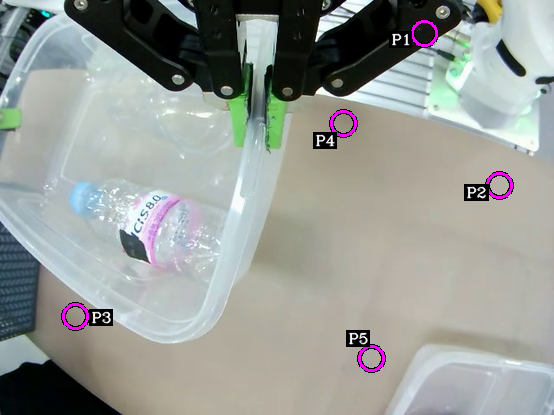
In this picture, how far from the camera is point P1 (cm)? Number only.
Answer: 7.5
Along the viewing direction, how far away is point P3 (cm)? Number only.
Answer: 43.5
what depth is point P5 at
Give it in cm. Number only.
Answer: 35.3
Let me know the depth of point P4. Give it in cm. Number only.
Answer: 39.5
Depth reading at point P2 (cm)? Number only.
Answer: 33.0
